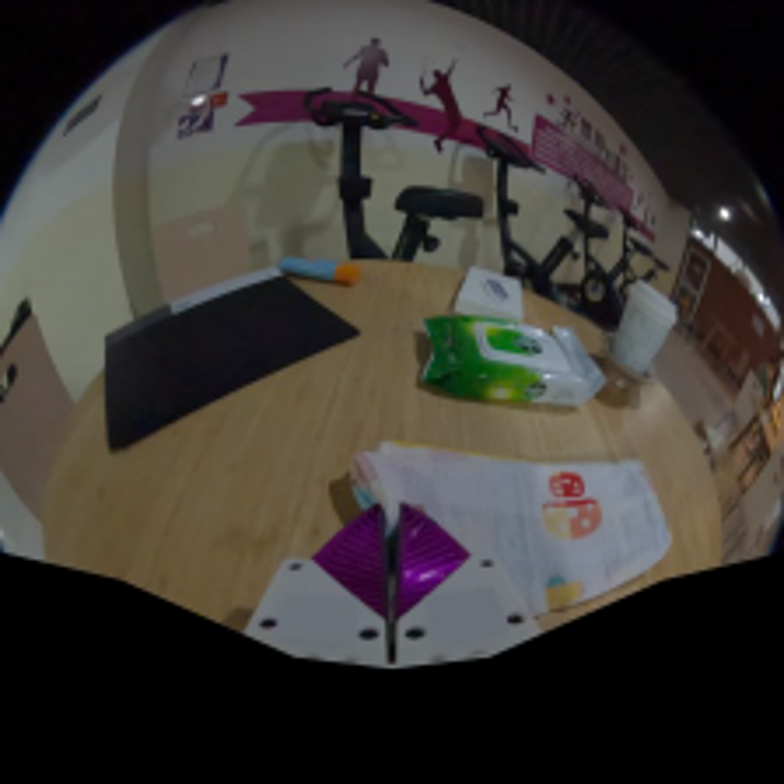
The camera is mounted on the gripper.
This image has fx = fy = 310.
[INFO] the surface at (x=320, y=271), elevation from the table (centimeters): 1.8
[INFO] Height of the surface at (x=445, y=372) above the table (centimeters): 2.1
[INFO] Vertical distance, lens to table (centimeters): 20.3
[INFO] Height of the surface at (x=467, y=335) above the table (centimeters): 3.7
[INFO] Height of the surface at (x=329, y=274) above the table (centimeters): 1.6
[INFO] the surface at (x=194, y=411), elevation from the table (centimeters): 0.0
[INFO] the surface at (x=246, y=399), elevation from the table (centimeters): 0.0
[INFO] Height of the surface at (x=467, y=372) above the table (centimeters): 2.6
